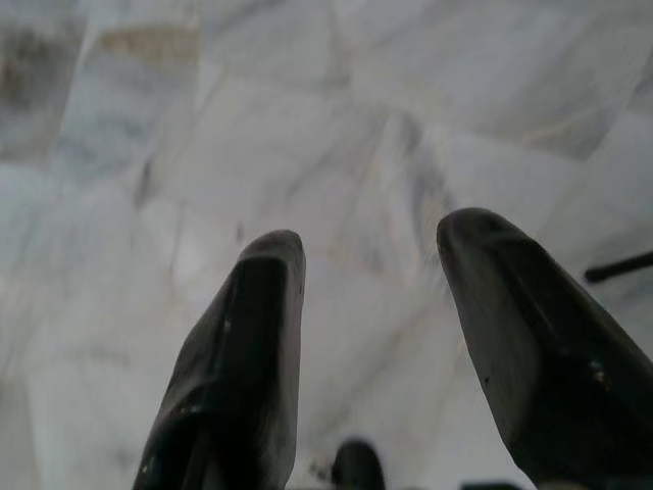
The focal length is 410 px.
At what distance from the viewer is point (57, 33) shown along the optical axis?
102.5 centimetres

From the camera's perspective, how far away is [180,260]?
2.611ft

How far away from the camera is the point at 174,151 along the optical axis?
869 mm

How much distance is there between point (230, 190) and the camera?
0.828 meters

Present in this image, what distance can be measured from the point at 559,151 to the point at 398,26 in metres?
0.424

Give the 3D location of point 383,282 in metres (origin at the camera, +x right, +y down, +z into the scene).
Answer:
(0.095, 0.073, 0.696)

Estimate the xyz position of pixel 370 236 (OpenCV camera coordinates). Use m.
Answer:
(0.078, -0.004, 0.732)

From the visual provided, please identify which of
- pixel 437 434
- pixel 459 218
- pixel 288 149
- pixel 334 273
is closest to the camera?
pixel 459 218

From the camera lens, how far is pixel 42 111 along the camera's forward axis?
95.4 centimetres

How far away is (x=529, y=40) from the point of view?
85.5cm

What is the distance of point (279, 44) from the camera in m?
0.909

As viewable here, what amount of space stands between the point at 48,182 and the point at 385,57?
773mm

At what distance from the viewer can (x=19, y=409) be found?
30.15 inches

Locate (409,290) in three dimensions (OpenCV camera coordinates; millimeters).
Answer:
(137, 86, 684)

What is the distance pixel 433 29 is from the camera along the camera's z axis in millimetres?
876

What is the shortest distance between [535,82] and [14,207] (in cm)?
113.0

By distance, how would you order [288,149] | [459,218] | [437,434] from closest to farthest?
[459,218]
[437,434]
[288,149]

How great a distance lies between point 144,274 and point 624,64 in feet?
3.431

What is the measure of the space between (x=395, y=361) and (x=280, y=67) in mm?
647

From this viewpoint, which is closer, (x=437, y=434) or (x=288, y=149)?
(x=437, y=434)

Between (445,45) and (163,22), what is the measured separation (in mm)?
654

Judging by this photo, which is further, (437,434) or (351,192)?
(351,192)

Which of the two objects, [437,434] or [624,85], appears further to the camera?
[624,85]
